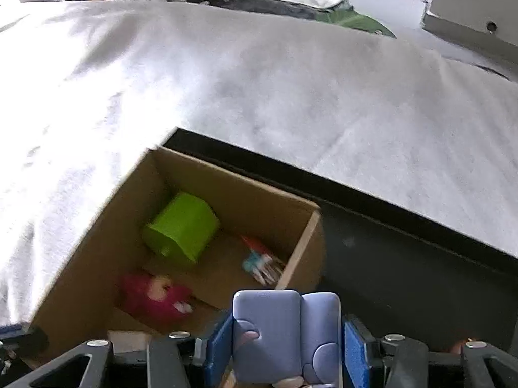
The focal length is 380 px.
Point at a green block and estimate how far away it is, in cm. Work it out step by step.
Pixel: (183, 227)
Endpoints: (162, 255), (200, 198)
Span in the image = √((200 - 162)² + (255 - 198)²) = 69 px
Physical span ≈ 5.8 cm
Depth = focal length × physical span / span in the image = 380 × 5.8 / 69 = 31.9 cm
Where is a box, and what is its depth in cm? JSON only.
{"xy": [77, 312], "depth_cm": 26.2}
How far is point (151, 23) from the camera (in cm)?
57.2
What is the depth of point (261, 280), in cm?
30.4
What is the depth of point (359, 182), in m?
0.40
